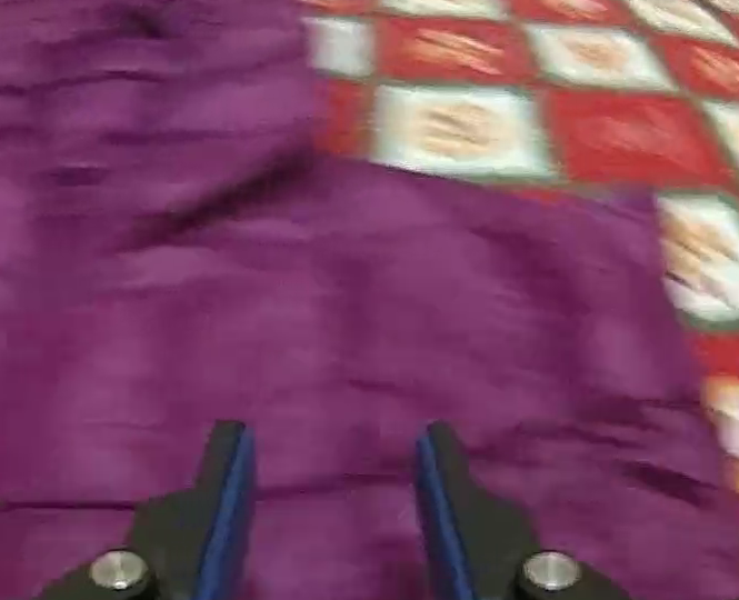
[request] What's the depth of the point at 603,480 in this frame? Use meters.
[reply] I'd say 0.191m.
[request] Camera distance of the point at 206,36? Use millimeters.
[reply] 363mm, roughly.
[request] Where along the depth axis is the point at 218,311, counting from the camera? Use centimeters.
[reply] Roughly 24.4cm from the viewpoint.
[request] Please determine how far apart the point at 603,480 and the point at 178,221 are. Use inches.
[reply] Estimated: 7.6in.
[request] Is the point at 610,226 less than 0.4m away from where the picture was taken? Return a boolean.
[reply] true
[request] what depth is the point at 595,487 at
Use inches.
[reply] The depth is 7.4in.
